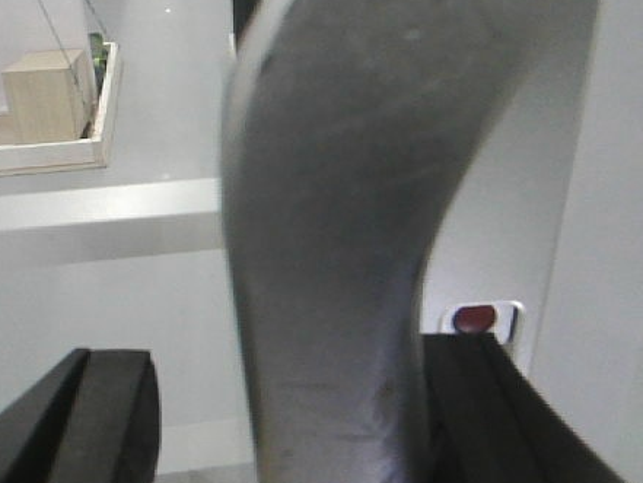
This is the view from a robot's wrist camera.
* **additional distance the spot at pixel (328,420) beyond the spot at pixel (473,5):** 27mm
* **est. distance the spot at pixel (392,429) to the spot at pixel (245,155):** 44mm
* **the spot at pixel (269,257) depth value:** 77mm
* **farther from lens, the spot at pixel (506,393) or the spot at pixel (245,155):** the spot at pixel (506,393)
